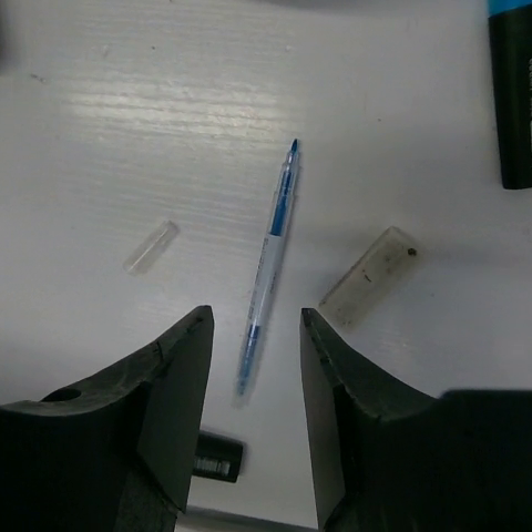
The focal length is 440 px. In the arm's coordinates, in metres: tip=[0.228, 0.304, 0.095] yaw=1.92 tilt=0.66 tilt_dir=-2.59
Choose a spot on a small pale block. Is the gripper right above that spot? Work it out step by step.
Small pale block: pixel (368, 276)
Going straight down, the gripper lands at: (283, 267)
Error right in the image ≈ 0.041 m
Error up in the image ≈ 0.000 m
Image right, in the arm's axes = (cos(yaw), sin(yaw)) = (cos(1.92), sin(1.92)) = (-0.342, 0.940)
Image up, in the arm's axes = (-sin(yaw), cos(yaw)) = (-0.940, -0.342)
Move = error right × image right + error up × image up = 0.041 × (-0.342, 0.940) + 0.000 × (-0.940, -0.342) = (-0.014, 0.039) m
Target = tip + move = (0.228, 0.304) + (-0.014, 0.039) = (0.214, 0.343) m
Length of the move = √((-0.014)² + 0.039²) = 0.041 m
Lined up (within 0.02 m)? 0.041 ≥ 0.02, so no
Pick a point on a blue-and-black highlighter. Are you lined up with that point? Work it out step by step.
Blue-and-black highlighter: pixel (529, 93)
Going straight down, the gripper lands at: (283, 267)
Error right in the image ≈ 0.103 m
Error up in the image ≈ 0.081 m
Image right, in the arm's axes = (cos(yaw), sin(yaw)) = (cos(1.92), sin(1.92)) = (-0.342, 0.940)
Image up, in the arm's axes = (-sin(yaw), cos(yaw)) = (-0.940, -0.342)
Move = error right × image right + error up × image up = 0.103 × (-0.342, 0.940) + 0.081 × (-0.940, -0.342) = (-0.111, 0.069) m
Target = tip + move = (0.228, 0.304) + (-0.111, 0.069) = (0.117, 0.373) m
Length of the move = √((-0.111)² + 0.069²) = 0.131 m
Lined up (within 0.02 m)? 0.131 ≥ 0.02, so no
